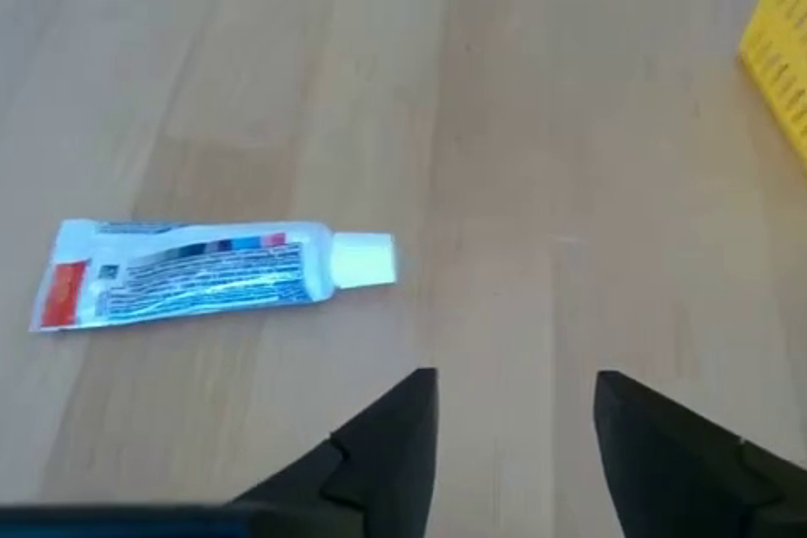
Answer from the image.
Q: Would moving the gripper 20 cm in its pointing direction leave it still before the white cap @ (x=362, y=259)? Return a boolean.
A: false
Q: Along the gripper's own up/down axis, how far is the white cap @ (x=362, y=259) from the gripper's pointing line? [centimeters]
A: The vertical component of the white cap @ (x=362, y=259)'s offset from the gripper axis, in the wrist image, is 0.8 cm up.
Q: How much left-right adjustment before the fingers are lined up with the white cap @ (x=362, y=259)? [centimeters]
A: Laterally, the white cap @ (x=362, y=259) lies away from the gripper tips by 4.4 cm left.
